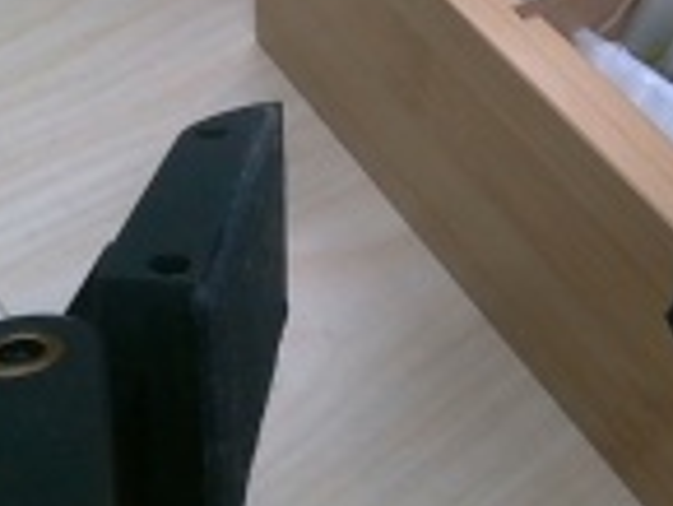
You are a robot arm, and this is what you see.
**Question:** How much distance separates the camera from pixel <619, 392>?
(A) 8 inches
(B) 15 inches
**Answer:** (A) 8 inches

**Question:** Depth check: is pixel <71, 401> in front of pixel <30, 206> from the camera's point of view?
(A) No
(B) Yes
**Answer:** (B) Yes

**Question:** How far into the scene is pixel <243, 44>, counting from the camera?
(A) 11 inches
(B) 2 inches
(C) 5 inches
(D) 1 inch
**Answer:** (A) 11 inches

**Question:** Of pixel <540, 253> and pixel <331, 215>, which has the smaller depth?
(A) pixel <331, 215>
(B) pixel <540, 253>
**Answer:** (B) pixel <540, 253>

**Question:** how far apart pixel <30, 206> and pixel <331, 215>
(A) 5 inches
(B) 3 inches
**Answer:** (B) 3 inches

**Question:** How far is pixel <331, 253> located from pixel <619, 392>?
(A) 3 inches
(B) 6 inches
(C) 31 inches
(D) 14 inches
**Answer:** (A) 3 inches

